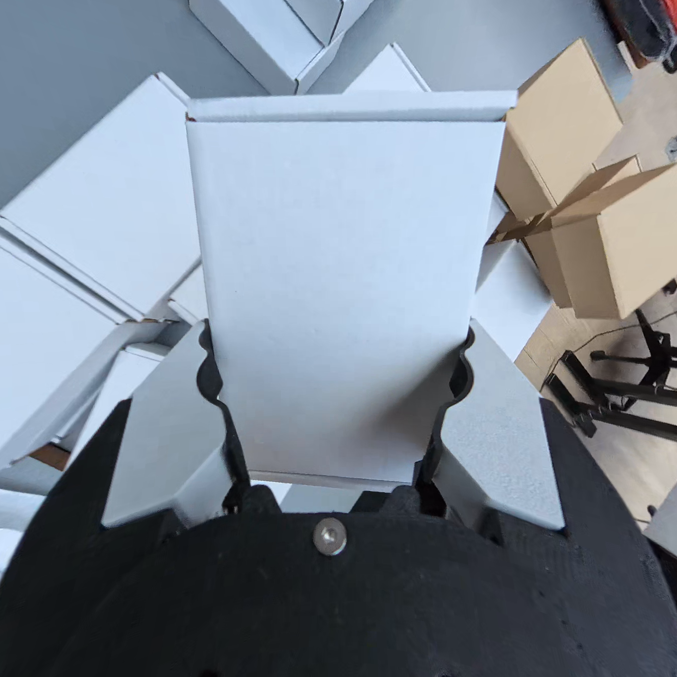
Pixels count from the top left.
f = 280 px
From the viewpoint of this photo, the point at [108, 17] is 12.7in away.
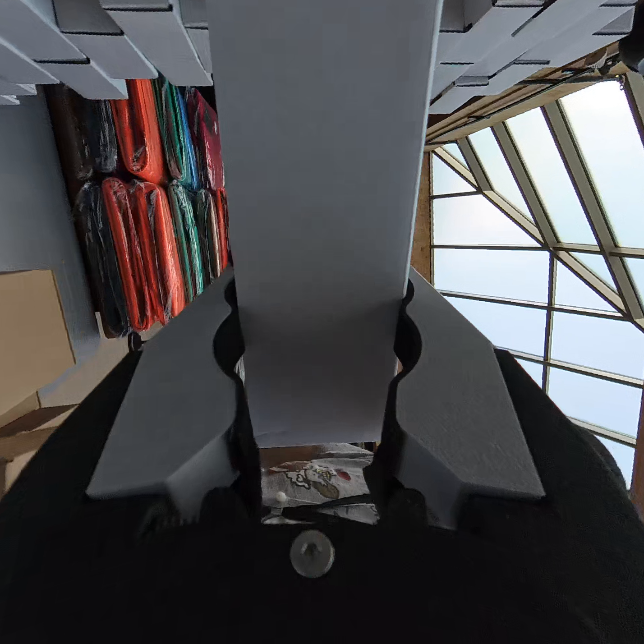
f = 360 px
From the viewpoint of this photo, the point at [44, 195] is 28.5in away.
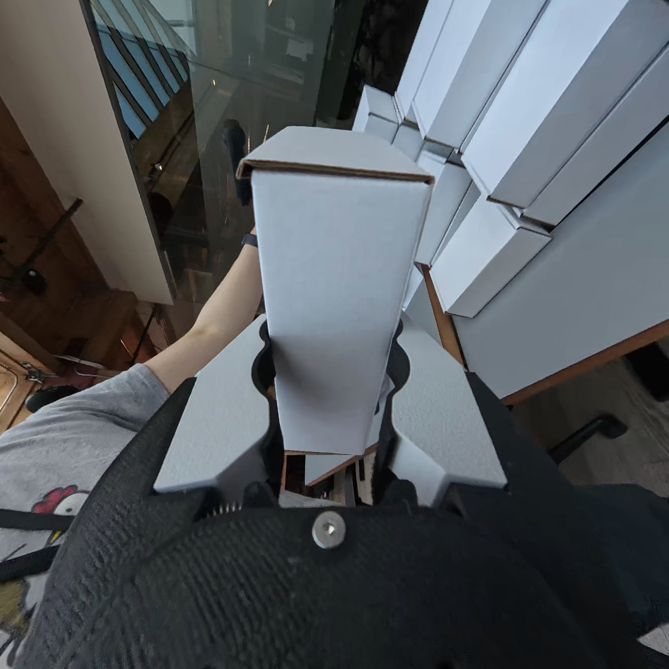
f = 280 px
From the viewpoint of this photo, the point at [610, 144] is 10.7in away.
